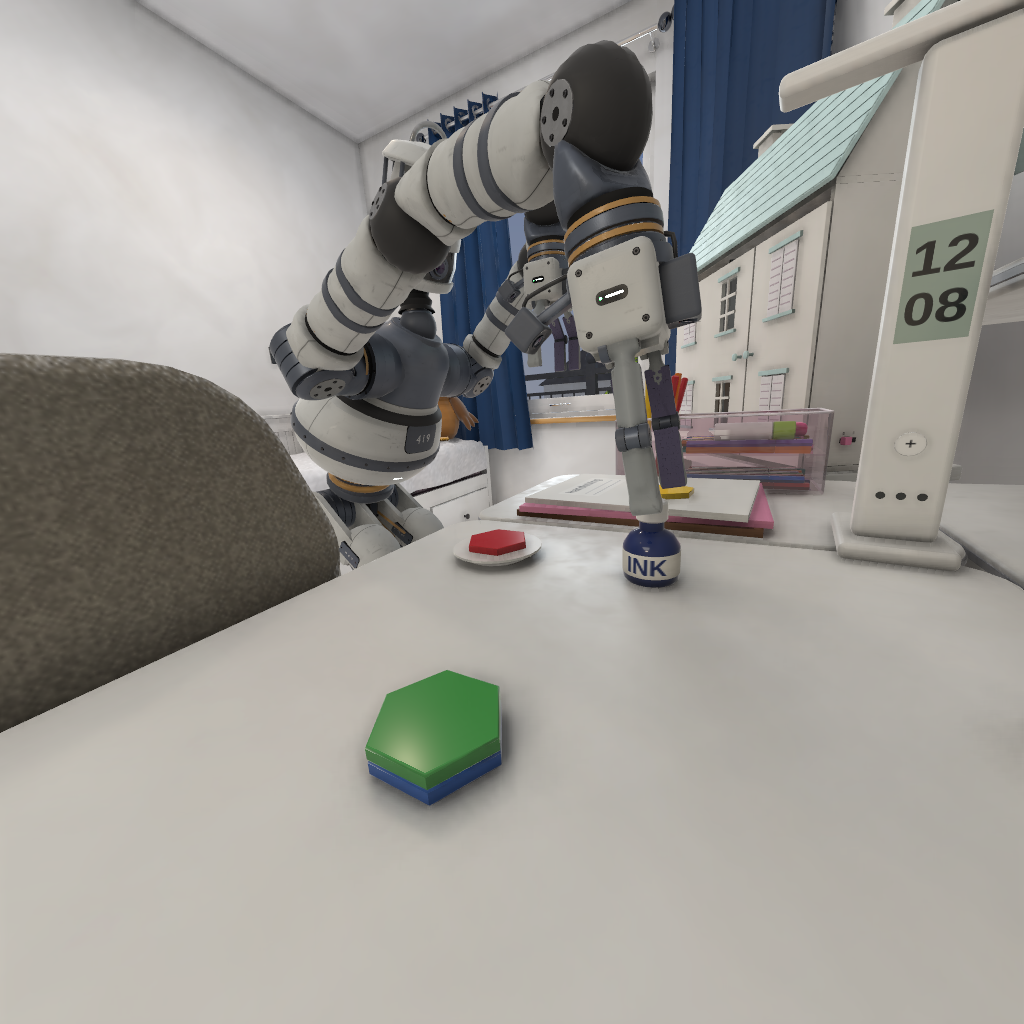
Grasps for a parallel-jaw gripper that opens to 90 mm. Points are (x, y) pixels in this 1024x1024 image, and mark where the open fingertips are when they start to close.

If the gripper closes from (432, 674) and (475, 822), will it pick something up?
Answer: Yes

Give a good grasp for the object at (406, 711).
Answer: [[341, 760], [528, 712]]

